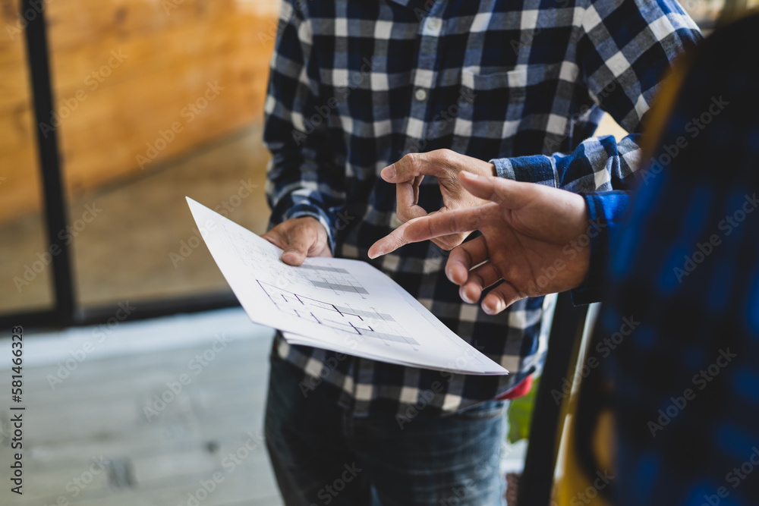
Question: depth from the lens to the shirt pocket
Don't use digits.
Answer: eight hundred ninety-two millimetres

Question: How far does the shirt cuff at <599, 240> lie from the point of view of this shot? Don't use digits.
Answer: six hundred ninety-three millimetres

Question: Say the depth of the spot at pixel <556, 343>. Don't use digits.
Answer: one thousand sixty-two millimetres

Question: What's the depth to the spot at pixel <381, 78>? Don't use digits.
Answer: nine hundred forty-three millimetres

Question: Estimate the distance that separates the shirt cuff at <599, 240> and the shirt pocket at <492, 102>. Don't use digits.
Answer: two hundred sixty-two millimetres

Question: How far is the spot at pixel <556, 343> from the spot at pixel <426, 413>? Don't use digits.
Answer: two hundred twenty-four millimetres

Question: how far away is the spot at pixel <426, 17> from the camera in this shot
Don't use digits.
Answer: eight hundred ninety-three millimetres

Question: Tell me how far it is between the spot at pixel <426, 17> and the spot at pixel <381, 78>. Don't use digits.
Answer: ninety-one millimetres

